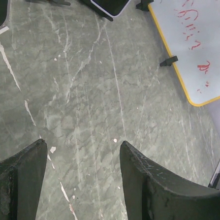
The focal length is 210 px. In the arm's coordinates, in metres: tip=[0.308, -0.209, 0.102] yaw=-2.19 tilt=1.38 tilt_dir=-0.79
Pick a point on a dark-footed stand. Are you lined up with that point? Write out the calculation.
Dark-footed stand: pixel (100, 11)
Where the gripper would land if lowered straight down: (22, 165)
Error right in the image: about 0.087 m
Error up in the image: about 0.276 m
Image right, in the arm's axes = (cos(yaw), sin(yaw)) = (cos(-2.19), sin(-2.19)) = (-0.580, -0.814)
Image up, in the arm's axes = (-sin(yaw), cos(yaw)) = (0.814, -0.580)
Move = error right * image right + error up * image up = 0.087 * (-0.580, -0.814) + 0.276 * (0.814, -0.580) = (0.174, -0.231) m
New position = tip + move = (0.308, -0.209) + (0.174, -0.231) = (0.482, -0.440) m
Distance to move = sqrt(0.174^2 + (-0.231)^2) = 0.289 m
Lined up (within 0.02 m)? 0.289 >= 0.02, so no
